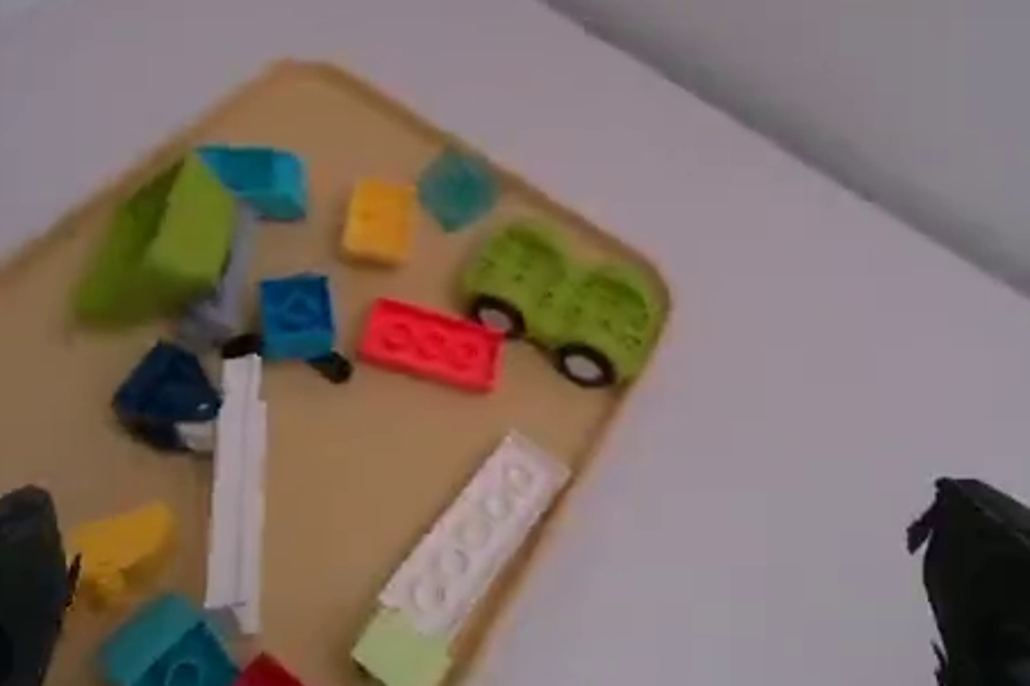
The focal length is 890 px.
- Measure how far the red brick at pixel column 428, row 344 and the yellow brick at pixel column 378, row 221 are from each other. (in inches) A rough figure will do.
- approximately 3 in
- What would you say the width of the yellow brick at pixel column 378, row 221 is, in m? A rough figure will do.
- approximately 0.04 m
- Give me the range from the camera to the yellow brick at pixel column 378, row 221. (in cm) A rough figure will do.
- approximately 45 cm
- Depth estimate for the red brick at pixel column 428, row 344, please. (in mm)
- approximately 422 mm
